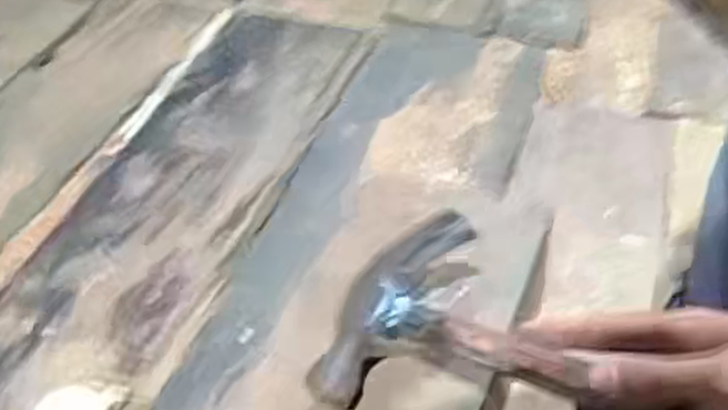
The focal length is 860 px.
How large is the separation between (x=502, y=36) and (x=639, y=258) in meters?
0.368

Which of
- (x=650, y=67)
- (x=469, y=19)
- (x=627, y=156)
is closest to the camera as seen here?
(x=627, y=156)

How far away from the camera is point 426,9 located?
1031 mm

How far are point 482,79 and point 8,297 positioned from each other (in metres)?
0.509

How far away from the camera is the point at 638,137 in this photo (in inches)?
32.76

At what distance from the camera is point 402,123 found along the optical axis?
843 mm

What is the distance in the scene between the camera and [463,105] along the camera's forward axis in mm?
875

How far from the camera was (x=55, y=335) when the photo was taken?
0.675m

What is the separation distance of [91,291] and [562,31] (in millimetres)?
588

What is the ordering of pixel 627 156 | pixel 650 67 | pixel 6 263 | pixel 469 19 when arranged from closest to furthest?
pixel 6 263
pixel 627 156
pixel 650 67
pixel 469 19

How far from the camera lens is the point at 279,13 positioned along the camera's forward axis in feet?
3.398

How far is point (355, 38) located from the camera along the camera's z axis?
3.238ft

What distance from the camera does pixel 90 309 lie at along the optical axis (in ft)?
2.263

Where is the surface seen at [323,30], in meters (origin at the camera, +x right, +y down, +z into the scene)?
(-0.048, -0.207, 1.008)

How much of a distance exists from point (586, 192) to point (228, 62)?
0.410 meters

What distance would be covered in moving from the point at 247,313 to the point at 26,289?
0.188 meters

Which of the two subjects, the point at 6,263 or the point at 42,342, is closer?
the point at 42,342

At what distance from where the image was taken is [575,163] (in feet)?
2.658

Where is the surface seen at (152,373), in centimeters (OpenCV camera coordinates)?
(-15.8, 12.6, 65.5)

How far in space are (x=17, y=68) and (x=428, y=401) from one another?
0.747 metres

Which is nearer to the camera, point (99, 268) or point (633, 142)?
point (99, 268)

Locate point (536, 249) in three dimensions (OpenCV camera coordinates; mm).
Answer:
(124, 32, 615)
